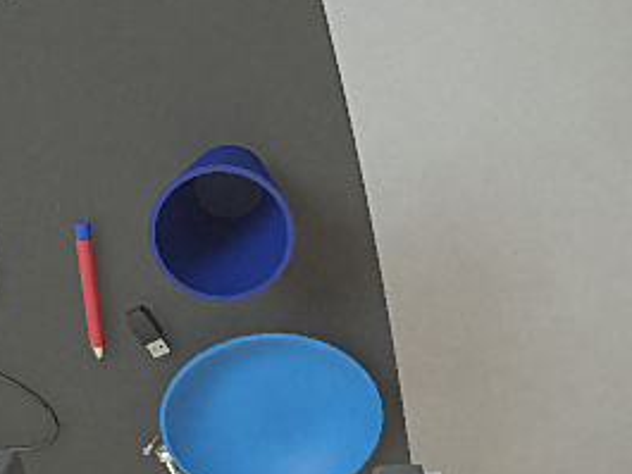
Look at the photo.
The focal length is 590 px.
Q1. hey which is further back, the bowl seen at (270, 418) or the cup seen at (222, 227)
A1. The bowl.

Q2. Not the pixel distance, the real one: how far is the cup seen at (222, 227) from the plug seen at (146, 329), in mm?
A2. About 86 mm.

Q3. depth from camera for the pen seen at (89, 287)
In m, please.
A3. About 0.340 m.

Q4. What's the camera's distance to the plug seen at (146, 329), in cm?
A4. About 35.3 cm.

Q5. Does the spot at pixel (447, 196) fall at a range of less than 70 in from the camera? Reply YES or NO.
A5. YES.

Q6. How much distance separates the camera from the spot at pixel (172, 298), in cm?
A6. About 35.8 cm.

